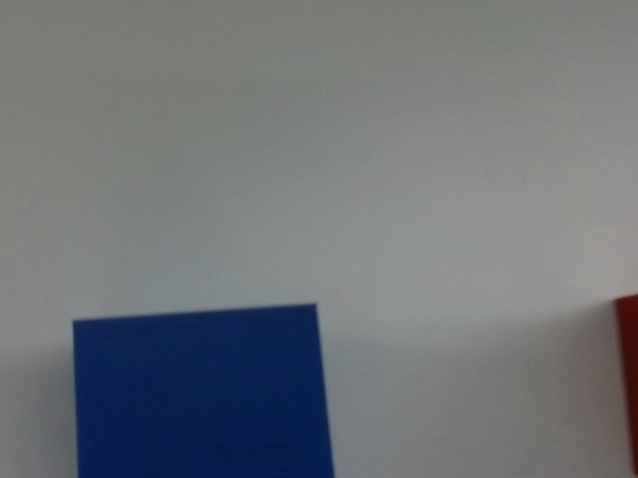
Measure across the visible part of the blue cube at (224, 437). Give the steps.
Actual size ≈ 4.8 cm
Endpoints: (77, 447), (328, 430)
Apparent size = √((328 − 77)² + (447 − 430)²) = 252 px
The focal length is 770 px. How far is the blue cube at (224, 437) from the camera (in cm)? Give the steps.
Distance = focal length × actual size ÷ apparent size = 770 × 4.8 ÷ 252 = 14.7 cm
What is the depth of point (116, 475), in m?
0.147
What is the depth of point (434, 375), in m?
0.208
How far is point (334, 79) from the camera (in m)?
0.215
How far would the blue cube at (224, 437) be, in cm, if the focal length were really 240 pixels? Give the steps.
Distance = focal length × actual size ÷ apparent size = 240 × 4.8 ÷ 252 = 4.6 cm
